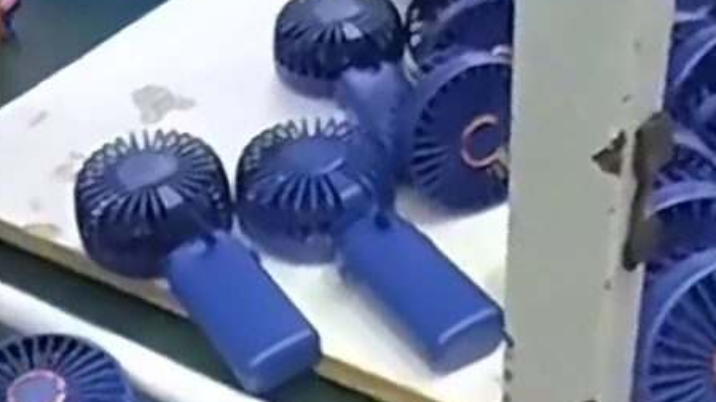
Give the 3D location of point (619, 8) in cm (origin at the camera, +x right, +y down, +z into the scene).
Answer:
(7.7, -5.7, 36.9)

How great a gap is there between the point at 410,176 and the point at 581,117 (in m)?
0.268

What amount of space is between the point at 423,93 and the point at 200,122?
175 mm

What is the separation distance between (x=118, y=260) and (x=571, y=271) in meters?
0.278

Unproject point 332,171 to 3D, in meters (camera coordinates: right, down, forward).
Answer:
(-0.014, -0.016, 0.646)

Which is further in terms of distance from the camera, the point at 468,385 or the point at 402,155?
the point at 402,155

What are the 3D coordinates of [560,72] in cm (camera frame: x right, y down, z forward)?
(6.3, -4.1, 39.1)

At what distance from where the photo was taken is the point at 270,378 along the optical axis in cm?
57.8

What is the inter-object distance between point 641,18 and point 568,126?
47 millimetres

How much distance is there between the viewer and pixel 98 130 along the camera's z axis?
76.5 centimetres

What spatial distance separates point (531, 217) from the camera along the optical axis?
43.8 cm

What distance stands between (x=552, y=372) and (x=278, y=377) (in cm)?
15.7

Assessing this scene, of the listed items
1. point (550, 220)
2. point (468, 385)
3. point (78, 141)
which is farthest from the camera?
point (78, 141)

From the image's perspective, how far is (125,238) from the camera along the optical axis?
62.9cm

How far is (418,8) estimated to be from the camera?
0.757 m

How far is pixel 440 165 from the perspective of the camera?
2.153 ft

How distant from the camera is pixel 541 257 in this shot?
44.6 cm

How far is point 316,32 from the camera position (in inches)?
30.64

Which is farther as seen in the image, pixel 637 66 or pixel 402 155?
pixel 402 155

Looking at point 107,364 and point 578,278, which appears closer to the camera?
point 578,278

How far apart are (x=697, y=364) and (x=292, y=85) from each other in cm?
34.3

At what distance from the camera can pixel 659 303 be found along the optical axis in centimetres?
50.5

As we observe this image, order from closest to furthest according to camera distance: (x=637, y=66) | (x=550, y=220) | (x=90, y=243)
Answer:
(x=637, y=66), (x=550, y=220), (x=90, y=243)
